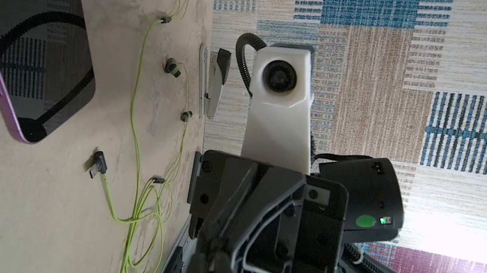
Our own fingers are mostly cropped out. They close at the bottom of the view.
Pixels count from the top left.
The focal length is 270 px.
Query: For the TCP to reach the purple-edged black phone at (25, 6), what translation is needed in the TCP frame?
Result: 0.097 m left, 0.072 m up, 0.084 m forward.
